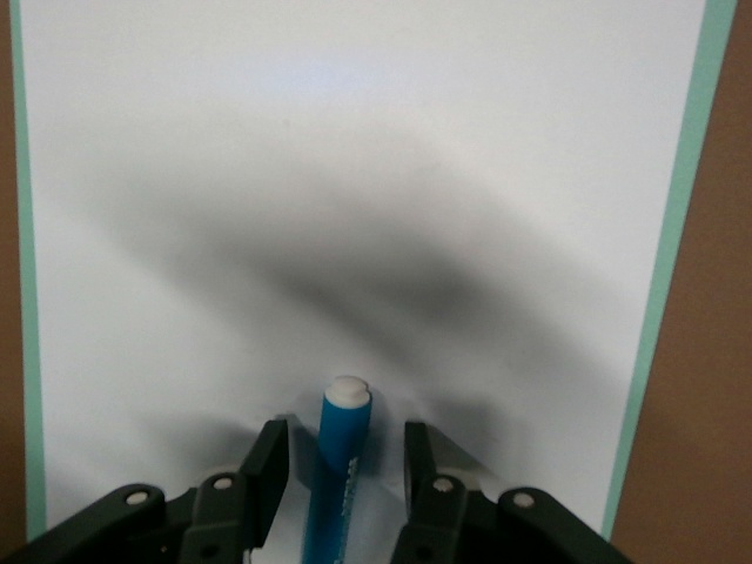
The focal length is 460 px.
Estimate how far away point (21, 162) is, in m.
0.152
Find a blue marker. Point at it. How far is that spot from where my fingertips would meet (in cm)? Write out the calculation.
Where the fingertips would meet: pixel (348, 449), depth: about 16.4 cm
Blue marker: pixel (346, 411), depth: about 14.6 cm
Ahead = object depth - fingertip depth = 14.6 - 16.4 = -1.8 cm
Right of the fingertips: about 0.0 cm
Down from the fingertips: about -1.9 cm
Total distance = sqrt(ahead^2 + right^2 + down^2) = sqrt((-1.8)^2 + 0.0^2 + (-1.9)^2) = 2.6 cm
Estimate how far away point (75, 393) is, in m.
0.165
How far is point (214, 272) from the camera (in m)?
0.155
